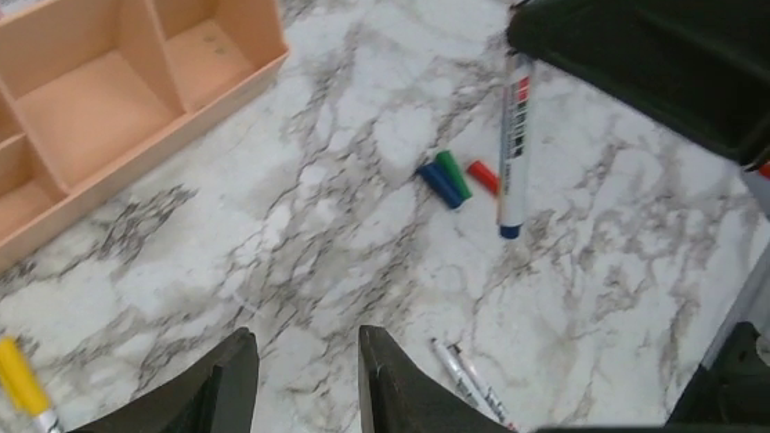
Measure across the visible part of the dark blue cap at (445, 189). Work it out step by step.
True size ≈ 4.0 cm
Edge pixels: (424, 165), (459, 204)
Apparent size = √((459 - 424)² + (204 - 165)²) = 52 px
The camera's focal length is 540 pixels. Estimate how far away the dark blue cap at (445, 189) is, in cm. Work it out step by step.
Depth = focal length × true size / apparent size = 540 × 4.0 / 52 = 41.5 cm
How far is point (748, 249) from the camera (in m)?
0.590
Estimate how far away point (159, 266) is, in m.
0.313
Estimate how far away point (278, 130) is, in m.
0.368
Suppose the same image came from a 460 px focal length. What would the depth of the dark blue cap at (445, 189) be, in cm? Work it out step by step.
Depth = focal length × true size / apparent size = 460 × 4.0 / 52 = 35.4 cm
